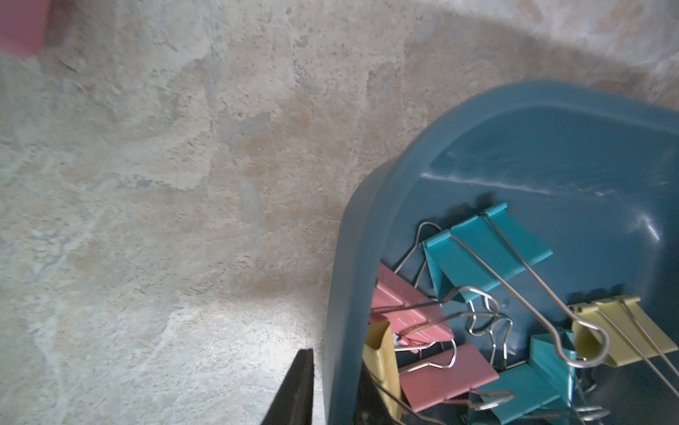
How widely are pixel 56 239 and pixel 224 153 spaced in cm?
7.3

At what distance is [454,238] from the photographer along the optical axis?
0.388 feet

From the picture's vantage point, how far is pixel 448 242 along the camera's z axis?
119 millimetres

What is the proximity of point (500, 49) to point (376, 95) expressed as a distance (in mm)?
68

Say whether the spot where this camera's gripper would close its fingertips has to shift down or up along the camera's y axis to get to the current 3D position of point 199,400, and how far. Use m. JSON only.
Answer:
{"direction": "down", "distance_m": 0.034}

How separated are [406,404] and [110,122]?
0.174 m

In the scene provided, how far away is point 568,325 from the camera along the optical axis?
0.146 metres

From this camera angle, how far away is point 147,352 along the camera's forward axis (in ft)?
0.356

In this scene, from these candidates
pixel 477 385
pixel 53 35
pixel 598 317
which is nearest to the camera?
pixel 53 35

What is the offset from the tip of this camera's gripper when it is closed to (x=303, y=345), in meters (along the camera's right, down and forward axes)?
(-0.016, 0.012, 0.027)

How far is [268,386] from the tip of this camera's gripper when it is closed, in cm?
5.4

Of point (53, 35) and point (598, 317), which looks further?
point (598, 317)

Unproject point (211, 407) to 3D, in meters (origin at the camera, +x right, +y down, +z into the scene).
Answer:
(-0.062, 0.090, 0.118)

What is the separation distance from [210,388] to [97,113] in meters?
0.122

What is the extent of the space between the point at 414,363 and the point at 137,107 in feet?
0.552

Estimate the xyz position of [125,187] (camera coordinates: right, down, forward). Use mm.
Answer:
(-85, -11, 97)

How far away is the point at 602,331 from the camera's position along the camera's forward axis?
0.140 m

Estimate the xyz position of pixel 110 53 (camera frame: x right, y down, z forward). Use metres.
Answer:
(-0.084, -0.056, 0.088)

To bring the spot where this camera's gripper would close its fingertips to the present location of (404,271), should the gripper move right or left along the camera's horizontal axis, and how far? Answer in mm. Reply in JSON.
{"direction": "right", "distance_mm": 35}

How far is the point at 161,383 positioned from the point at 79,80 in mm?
124

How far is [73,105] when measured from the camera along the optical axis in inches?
3.49

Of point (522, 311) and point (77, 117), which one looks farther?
point (522, 311)

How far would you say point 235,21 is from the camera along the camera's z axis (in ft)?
0.311

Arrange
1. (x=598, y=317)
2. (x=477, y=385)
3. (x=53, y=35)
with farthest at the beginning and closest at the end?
1. (x=598, y=317)
2. (x=477, y=385)
3. (x=53, y=35)

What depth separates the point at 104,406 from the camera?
10.9cm

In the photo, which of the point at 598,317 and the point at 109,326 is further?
the point at 598,317

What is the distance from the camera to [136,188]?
0.097 m
